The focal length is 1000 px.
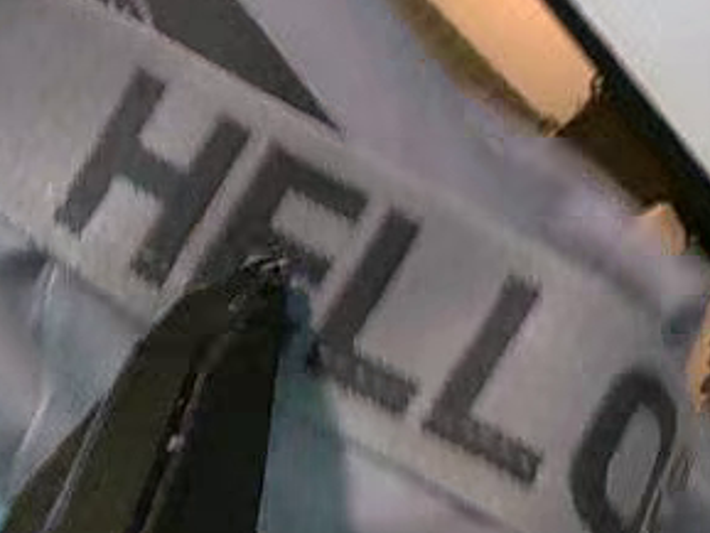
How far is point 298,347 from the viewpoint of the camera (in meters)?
0.13

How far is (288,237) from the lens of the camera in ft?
0.41

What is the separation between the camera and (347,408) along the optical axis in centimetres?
12.6

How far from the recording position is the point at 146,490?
0.263ft

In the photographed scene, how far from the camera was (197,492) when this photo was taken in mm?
85

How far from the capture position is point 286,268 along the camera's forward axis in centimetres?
12.6

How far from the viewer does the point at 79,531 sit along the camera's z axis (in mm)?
78
